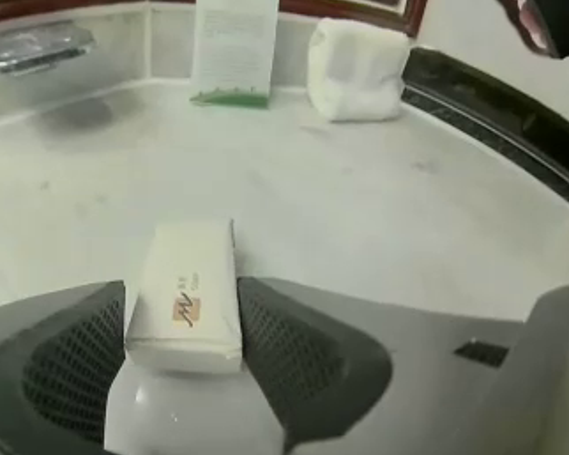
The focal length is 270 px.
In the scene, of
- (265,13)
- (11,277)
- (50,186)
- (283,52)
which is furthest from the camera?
(283,52)

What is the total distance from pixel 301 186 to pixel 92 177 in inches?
6.55

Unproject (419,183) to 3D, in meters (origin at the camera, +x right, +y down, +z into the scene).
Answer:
(0.139, -0.038, 0.280)

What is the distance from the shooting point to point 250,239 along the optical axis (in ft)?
0.578

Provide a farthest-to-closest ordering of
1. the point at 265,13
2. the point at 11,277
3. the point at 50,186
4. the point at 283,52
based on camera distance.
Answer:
the point at 283,52
the point at 265,13
the point at 50,186
the point at 11,277

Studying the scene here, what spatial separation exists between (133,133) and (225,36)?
0.149 meters

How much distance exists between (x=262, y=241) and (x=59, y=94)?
0.869 feet

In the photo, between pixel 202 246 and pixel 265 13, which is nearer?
pixel 202 246

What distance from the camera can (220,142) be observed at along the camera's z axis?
0.235 m

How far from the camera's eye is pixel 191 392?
112 millimetres

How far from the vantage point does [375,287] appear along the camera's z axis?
0.183 metres

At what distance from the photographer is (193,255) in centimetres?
12.5

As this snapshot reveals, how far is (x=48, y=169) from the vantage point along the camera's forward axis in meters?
0.149

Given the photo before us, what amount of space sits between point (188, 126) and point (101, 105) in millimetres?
107

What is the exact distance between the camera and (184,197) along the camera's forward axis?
18.0 centimetres

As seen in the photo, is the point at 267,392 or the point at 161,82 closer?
the point at 267,392

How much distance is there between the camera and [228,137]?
0.243 meters

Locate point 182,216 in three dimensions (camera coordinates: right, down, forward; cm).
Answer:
(-6.6, -0.5, 16.9)

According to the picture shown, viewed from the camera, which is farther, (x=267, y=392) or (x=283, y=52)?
(x=283, y=52)

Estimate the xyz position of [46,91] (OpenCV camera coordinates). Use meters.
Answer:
(-0.240, -0.133, 0.175)

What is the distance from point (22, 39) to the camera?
4.40 inches

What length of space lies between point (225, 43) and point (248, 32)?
0.029 metres

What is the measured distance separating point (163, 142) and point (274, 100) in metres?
0.170
